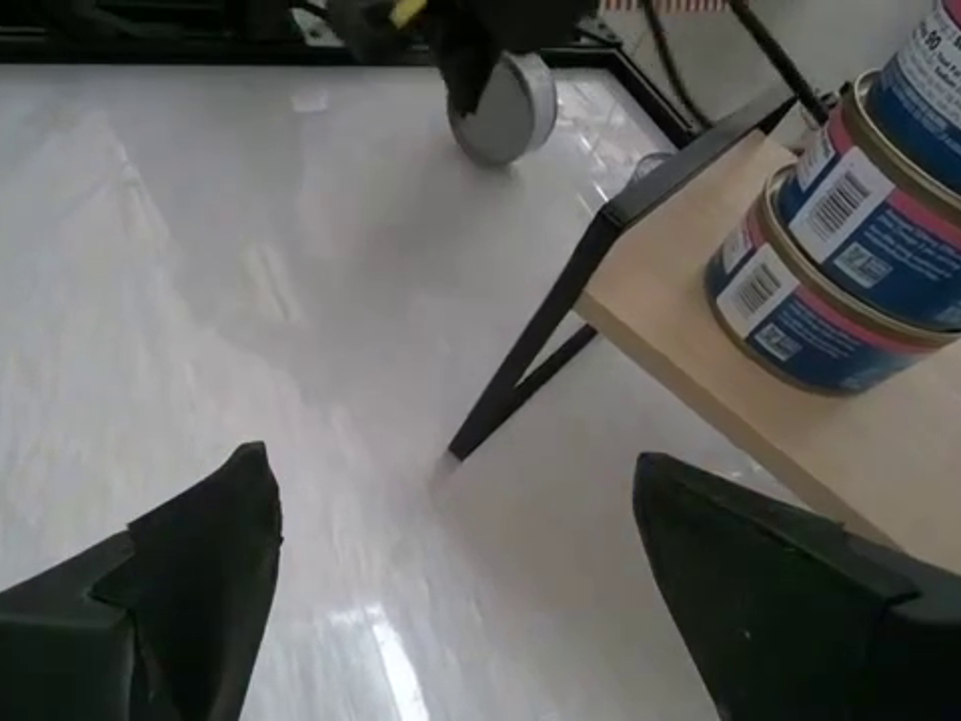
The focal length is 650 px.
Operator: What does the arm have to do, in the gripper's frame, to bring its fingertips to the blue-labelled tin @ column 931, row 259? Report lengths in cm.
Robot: right by 14.4 cm, up by 1.8 cm and forward by 9.3 cm
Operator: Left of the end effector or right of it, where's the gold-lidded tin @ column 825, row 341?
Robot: right
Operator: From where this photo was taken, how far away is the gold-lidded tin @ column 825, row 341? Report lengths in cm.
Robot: ~22.4 cm
